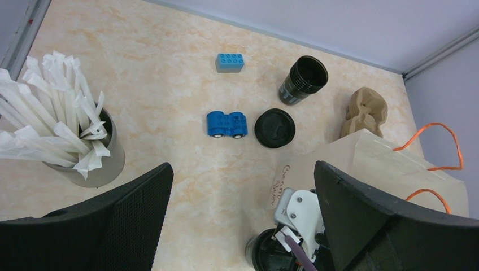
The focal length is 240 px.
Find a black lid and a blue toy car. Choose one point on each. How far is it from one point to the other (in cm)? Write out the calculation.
Black lid: at (275, 128), depth ~ 58.9 cm
Blue toy car: at (225, 124), depth ~ 55.1 cm
Offset in the image plane ~ 11.8 cm
Depth offset = 58.9 - 55.1 = 3.8 cm
Straight-line distance = sqrt(offset in the image plane**2 + depth offset**2) = sqrt(11.8**2 + 3.8**2) = 12.4 cm
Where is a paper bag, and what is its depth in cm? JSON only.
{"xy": [395, 171], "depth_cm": 43.1}
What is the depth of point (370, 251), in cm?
8.4
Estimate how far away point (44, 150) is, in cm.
26.6
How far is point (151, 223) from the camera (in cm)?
11.3
